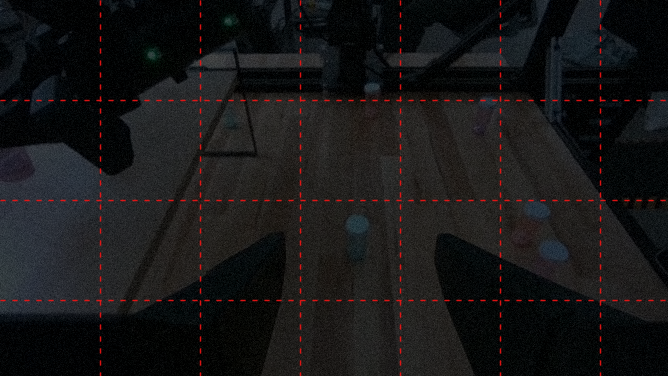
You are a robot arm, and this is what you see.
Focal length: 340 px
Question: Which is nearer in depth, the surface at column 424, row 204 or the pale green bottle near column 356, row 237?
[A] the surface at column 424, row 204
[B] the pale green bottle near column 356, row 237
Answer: B

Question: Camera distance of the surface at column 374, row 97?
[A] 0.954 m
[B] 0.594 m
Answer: B

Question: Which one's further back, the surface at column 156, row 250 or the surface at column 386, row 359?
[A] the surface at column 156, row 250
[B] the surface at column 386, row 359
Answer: B

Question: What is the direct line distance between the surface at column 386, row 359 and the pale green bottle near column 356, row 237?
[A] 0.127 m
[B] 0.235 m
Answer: A

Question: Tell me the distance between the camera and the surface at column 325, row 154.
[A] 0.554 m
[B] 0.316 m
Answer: A

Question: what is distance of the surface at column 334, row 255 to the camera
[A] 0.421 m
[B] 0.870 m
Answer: A

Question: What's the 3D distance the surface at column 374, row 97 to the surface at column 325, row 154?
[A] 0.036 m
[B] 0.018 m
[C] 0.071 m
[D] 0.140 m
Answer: D

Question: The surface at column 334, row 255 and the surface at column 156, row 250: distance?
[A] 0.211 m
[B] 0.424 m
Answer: A

